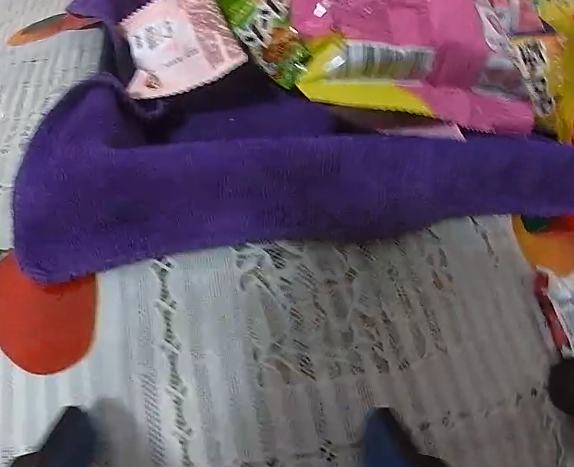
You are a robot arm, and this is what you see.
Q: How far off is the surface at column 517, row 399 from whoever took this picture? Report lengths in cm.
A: 12.6 centimeters
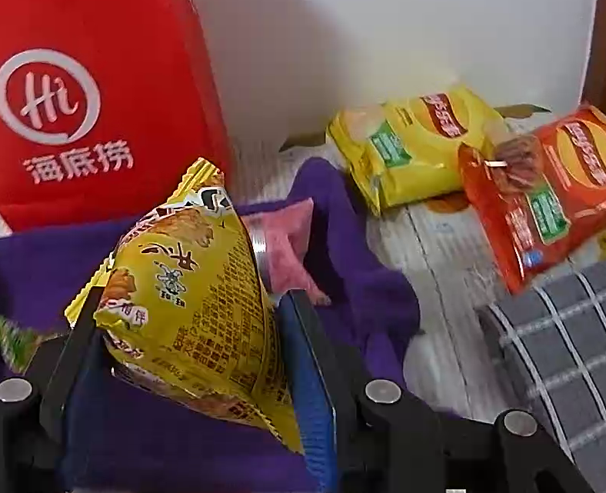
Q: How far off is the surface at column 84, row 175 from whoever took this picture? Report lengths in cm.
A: 35.7 centimeters
